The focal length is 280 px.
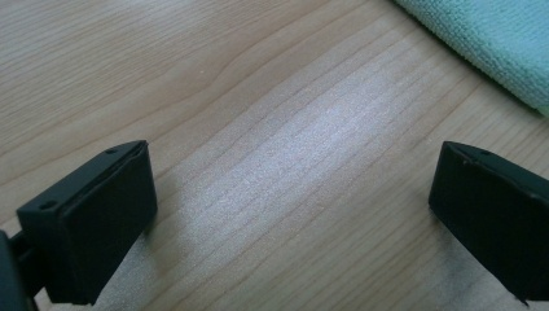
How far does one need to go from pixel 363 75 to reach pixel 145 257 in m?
0.107

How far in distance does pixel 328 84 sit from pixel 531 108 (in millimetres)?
83

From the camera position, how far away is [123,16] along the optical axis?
0.129 meters

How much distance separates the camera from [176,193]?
98 millimetres

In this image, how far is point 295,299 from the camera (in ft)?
0.281

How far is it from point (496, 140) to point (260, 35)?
10.5 cm

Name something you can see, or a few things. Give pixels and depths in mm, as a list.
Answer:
- cloth [499,39]: 117 mm

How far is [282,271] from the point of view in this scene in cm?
8.9

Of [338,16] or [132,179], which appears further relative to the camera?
[338,16]

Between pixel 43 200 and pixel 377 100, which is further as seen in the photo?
pixel 377 100

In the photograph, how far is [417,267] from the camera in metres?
0.089

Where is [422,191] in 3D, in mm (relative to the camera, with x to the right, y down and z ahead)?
(52, 13, 99)

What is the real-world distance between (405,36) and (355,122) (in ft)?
0.172

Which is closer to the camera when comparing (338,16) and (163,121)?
(163,121)

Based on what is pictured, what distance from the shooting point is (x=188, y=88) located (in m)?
0.114

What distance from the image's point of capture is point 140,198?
0.077 metres

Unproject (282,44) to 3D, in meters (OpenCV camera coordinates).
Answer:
(0.004, -0.049, 0.124)

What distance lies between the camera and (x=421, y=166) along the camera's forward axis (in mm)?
103
